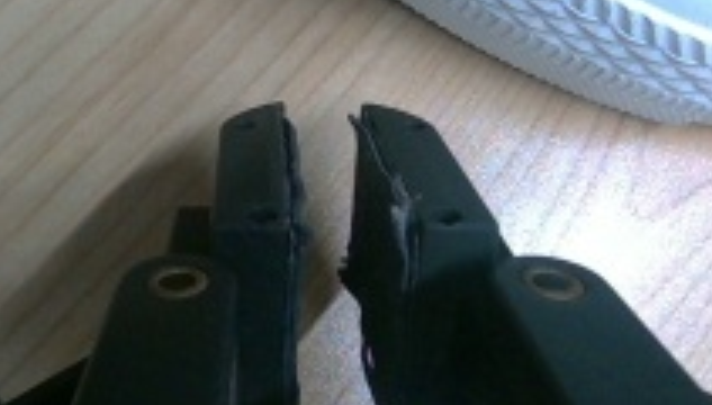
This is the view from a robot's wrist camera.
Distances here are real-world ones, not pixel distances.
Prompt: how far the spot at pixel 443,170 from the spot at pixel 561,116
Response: 5.2 cm

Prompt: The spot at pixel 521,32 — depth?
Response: 11.3 cm

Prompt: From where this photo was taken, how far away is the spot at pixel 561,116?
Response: 13.1 cm

